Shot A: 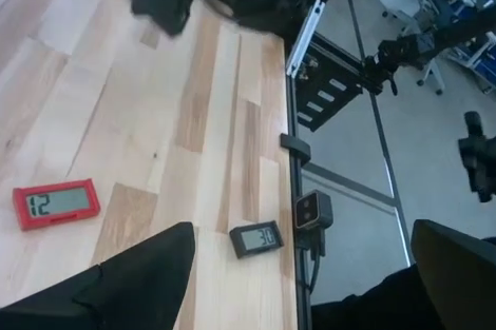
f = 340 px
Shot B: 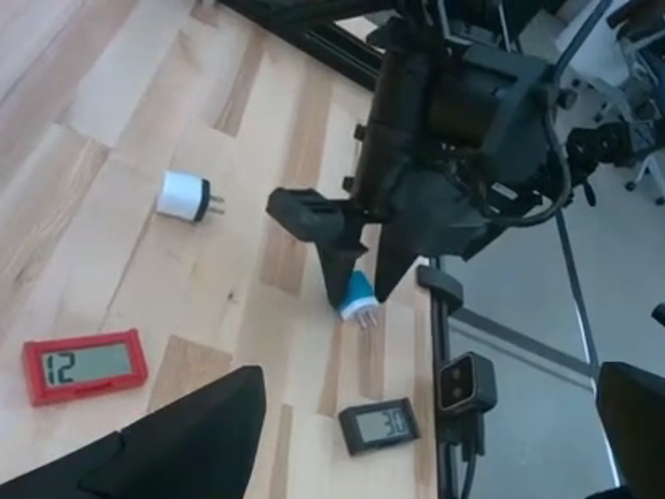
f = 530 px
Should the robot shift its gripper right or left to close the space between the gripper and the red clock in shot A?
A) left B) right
A
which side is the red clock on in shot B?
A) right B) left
B
